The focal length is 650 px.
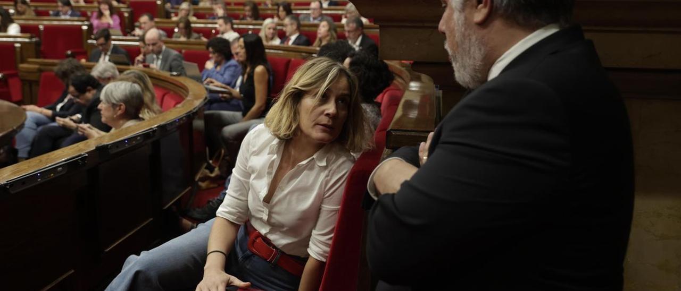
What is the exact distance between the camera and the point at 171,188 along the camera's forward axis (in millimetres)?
2361

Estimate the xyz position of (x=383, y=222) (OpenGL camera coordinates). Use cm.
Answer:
(4, -8, -64)

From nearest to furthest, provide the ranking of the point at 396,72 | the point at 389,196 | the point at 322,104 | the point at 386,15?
the point at 389,196 → the point at 386,15 → the point at 322,104 → the point at 396,72

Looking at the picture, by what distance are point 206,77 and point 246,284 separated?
3129 mm

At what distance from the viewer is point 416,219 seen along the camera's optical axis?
1.99ft

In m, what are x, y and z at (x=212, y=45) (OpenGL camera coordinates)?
(-0.81, 0.63, -4.08)

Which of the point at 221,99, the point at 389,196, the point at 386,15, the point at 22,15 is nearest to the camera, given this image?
the point at 389,196

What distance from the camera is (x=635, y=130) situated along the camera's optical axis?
97 centimetres

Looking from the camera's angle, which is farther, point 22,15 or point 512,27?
point 22,15

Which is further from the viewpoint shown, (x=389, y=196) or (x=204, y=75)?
(x=204, y=75)

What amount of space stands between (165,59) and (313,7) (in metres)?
1.98

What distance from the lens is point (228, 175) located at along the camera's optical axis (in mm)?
3264

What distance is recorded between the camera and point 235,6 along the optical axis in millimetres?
7801

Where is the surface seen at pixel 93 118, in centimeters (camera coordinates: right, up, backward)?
(-107, 12, -282)

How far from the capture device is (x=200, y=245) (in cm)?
133

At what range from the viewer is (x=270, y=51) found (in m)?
4.56

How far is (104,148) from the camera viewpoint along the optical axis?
172 cm

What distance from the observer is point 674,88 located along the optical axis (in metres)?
0.94

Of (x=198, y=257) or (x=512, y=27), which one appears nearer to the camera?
(x=512, y=27)

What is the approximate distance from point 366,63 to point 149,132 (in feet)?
2.32

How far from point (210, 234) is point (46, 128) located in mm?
2377

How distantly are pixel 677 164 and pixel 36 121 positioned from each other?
11.6 ft

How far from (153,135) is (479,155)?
1639 millimetres
